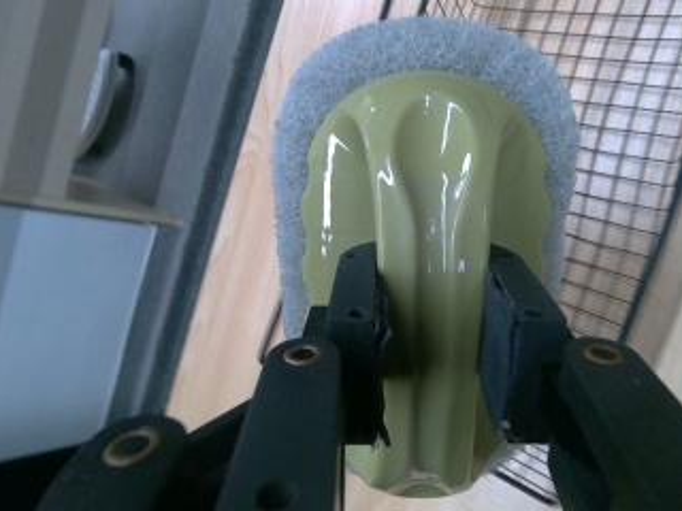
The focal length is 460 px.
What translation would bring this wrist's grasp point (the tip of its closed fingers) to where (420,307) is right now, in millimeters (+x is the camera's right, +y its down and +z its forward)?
(-3, 3, -21)

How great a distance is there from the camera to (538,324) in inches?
2.88

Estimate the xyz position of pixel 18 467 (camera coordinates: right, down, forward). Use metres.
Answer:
(-0.807, 0.533, 1.227)

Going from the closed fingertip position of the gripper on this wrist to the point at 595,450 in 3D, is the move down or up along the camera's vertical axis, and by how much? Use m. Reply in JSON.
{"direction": "down", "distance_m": 0.017}

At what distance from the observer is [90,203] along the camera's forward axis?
4.226ft

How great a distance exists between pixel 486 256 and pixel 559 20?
257mm

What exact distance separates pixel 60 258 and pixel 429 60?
1320 millimetres

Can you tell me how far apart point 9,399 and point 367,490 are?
4.043ft

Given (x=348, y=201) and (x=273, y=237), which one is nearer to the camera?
(x=348, y=201)

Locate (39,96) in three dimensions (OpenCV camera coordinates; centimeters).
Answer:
(-69.9, -37.1, 113.3)

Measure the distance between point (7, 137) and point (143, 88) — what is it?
2.114ft

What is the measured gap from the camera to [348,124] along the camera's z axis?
3.85 inches

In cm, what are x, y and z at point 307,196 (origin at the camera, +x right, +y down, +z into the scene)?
(-0.8, -1.5, 11.6)

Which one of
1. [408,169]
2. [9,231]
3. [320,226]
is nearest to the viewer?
[408,169]

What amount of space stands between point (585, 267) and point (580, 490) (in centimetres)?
22.3

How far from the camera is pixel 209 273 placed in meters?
0.443

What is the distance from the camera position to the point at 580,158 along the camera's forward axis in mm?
261

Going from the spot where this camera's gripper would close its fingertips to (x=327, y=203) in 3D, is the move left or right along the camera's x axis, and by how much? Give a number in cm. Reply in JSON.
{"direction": "left", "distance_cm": 2.2}

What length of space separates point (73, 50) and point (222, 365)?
108.2 centimetres

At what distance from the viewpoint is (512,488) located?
0.902 feet

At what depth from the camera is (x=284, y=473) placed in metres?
0.051

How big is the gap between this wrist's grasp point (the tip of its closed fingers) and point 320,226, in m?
0.028

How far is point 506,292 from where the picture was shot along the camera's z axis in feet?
0.266

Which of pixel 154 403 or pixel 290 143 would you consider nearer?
pixel 290 143

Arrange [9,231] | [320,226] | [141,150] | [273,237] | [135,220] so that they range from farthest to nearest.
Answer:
[141,150] > [135,220] > [9,231] > [273,237] > [320,226]

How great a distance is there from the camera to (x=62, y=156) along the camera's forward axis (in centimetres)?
119.3

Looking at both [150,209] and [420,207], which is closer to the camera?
[420,207]
